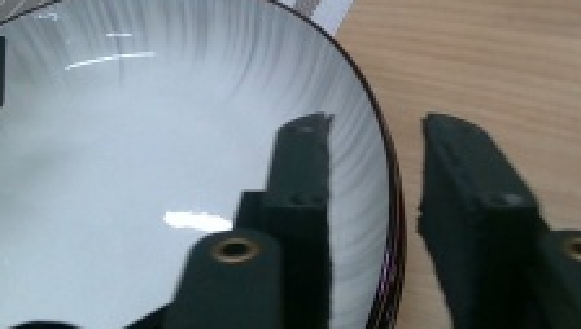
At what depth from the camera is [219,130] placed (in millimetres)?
197

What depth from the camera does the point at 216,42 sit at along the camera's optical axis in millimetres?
195

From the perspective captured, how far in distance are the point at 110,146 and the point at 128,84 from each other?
24 millimetres

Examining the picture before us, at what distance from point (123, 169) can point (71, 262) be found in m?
0.035

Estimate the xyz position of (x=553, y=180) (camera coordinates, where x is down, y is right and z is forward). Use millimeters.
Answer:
(5, 84, 174)

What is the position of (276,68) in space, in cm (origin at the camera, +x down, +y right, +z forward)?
(-3.1, -0.4, 18.3)

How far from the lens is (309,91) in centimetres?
17.3

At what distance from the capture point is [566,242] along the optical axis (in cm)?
7.0

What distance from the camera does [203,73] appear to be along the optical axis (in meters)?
0.201

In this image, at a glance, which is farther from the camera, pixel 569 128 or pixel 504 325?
pixel 569 128

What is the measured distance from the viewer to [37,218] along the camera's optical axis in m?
0.196

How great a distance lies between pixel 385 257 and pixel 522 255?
0.058 m

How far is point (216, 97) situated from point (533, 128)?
11.0 cm

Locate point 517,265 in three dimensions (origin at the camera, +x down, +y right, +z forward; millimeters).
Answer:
(13, 30, 73)

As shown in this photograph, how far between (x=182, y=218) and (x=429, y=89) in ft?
0.325

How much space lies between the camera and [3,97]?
205 mm

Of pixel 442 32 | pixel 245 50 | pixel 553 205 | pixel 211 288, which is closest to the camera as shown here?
pixel 211 288

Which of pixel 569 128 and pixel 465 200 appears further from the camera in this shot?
pixel 569 128

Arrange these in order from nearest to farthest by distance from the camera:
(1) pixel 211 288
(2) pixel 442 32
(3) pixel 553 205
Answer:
(1) pixel 211 288
(3) pixel 553 205
(2) pixel 442 32

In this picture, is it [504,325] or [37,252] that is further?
[37,252]

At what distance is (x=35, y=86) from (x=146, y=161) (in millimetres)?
51

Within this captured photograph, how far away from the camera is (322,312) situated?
7.9cm

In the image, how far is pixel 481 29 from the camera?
8.52 inches
